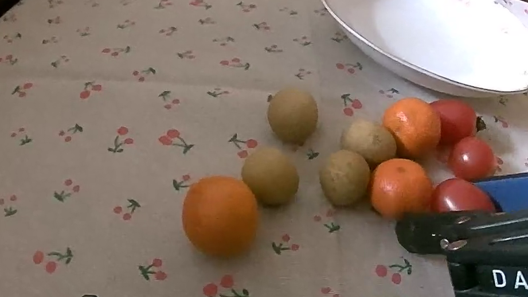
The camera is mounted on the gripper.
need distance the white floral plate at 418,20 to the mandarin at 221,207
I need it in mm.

roughly 266 millimeters

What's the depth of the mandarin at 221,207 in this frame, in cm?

17.7 centimeters or so.

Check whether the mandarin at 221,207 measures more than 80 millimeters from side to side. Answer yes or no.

No

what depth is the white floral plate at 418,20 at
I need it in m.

That's 0.321 meters.

